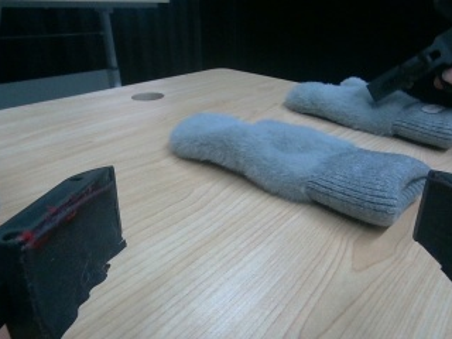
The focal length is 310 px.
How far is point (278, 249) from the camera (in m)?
0.189
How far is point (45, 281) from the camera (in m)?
0.060
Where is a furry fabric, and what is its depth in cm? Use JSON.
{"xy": [308, 165], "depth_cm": 23.3}
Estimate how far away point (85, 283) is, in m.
0.074
